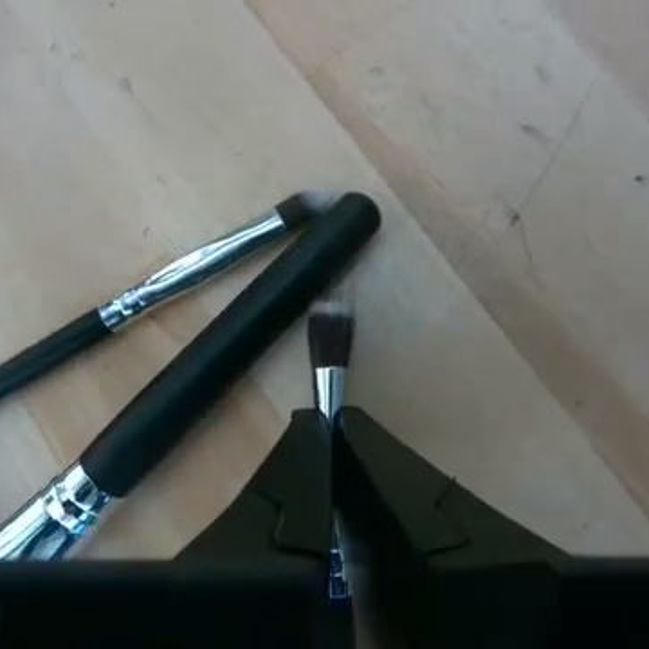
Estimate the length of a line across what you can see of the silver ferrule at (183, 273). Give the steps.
Physical span: about 3.7 cm
Endpoints: (101, 318), (283, 220)
Span in the image = sqrt((283 - 101)^2 + (318 - 220)^2) = 207 px
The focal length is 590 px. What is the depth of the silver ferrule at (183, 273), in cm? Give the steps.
Depth = focal length * physical span / span in the image = 590 * 3.7 / 207 = 10.5 cm
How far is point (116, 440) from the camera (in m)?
0.100
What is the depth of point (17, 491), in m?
0.107
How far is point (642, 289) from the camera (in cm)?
9.6
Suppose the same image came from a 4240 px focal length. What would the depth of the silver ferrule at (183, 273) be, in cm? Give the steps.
Depth = focal length * physical span / span in the image = 4240 * 3.7 / 207 = 75.8 cm
